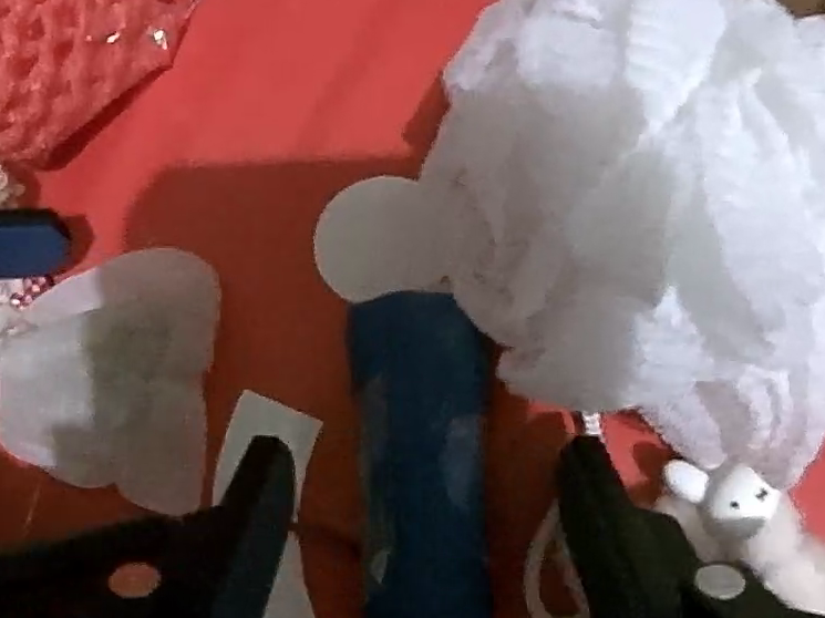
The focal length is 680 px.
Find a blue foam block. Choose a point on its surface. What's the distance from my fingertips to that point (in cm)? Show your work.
Where the fingertips would meet: pixel (427, 468), depth: about 12.9 cm
Blue foam block: pixel (422, 488), depth: about 11.8 cm
Forward = object depth - fingertip depth = 11.8 - 12.9 = -1.1 cm
Right of the fingertips: about -0.1 cm
Down from the fingertips: about 0.1 cm
Straight-line distance = sqrt(forward^2 + right^2 + down^2) = sqrt((-1.1)^2 + (-0.1)^2 + 0.1^2) = 1.1 cm
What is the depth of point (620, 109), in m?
0.082
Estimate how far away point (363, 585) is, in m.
0.120
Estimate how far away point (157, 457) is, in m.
0.135
